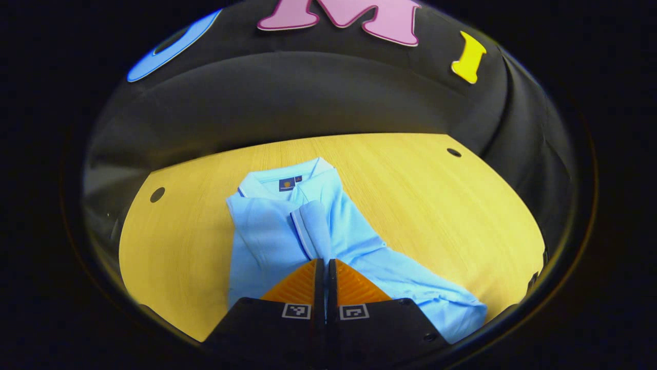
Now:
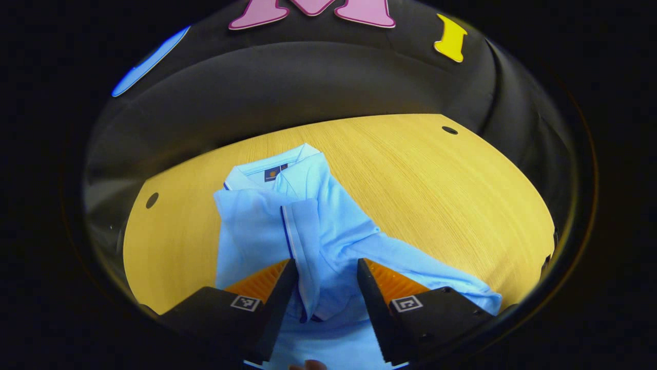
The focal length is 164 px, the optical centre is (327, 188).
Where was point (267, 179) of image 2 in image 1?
[281, 188]
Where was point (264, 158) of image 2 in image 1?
[279, 167]
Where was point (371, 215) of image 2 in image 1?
[378, 230]
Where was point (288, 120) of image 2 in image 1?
[302, 131]
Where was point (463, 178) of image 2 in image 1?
[461, 200]
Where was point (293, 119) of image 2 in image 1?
[307, 131]
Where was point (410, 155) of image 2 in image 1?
[415, 176]
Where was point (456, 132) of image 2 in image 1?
[459, 155]
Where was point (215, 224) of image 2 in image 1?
[226, 228]
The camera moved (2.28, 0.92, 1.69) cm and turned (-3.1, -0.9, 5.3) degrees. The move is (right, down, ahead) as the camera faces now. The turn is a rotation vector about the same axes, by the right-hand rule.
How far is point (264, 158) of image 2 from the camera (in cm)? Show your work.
Match in image 1: (279, 167)
Lens distortion: small
Without the rotation = (279, 167) rotated by (3.1, 0.9, -5.3) degrees = (279, 162)
Shift in x = 279 - 264 = 15 px
Pixels from centre = 279 - 327 = -48 px
Depth = (focal length × move right - pixels from centre × move ahead) / shift = (164 × 2.28 - (-48) × 1.69) / 15 = (373.92 - (-81.12)) / 15 = 455.04 / 15 = 30.3 cm
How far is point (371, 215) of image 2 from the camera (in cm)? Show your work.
Match in image 1: (378, 230)
Lens distortion: too large to triangulate
Depth by eye ≈ 19.2 cm
